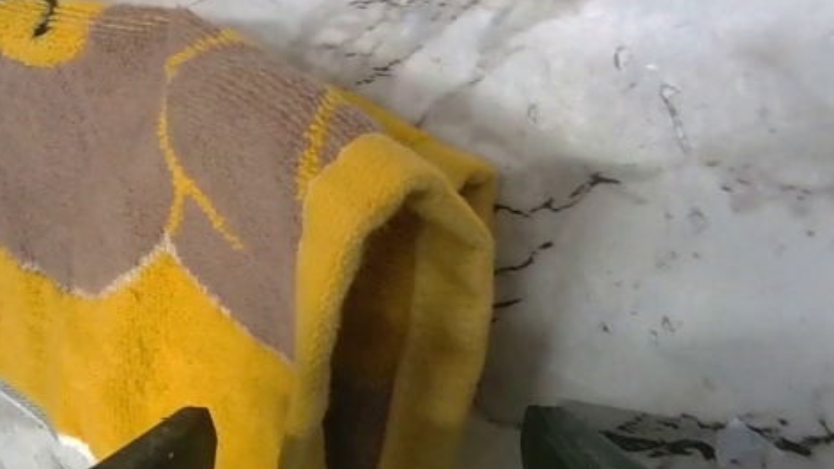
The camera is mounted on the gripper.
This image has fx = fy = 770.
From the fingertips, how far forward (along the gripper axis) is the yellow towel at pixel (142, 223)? 4.7 centimetres
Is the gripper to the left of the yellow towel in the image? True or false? False
